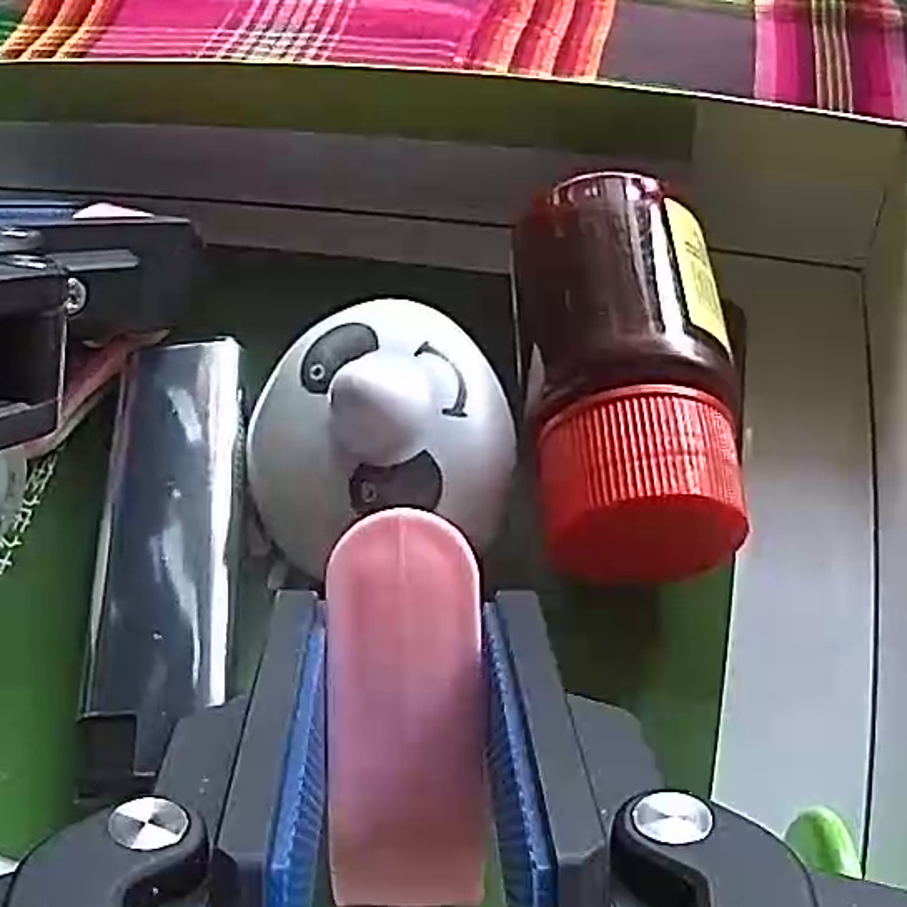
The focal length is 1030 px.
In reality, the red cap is 0.026 metres wide.
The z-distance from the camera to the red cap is 0.124 metres.
